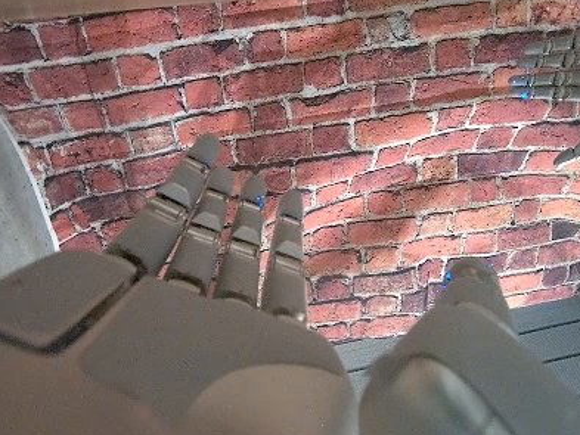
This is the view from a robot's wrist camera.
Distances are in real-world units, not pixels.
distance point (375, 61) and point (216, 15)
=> 365 mm
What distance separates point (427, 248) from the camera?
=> 936 mm
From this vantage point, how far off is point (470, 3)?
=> 780 mm
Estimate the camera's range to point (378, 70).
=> 769 mm
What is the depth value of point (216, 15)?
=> 704 mm
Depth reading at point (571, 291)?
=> 1105 mm
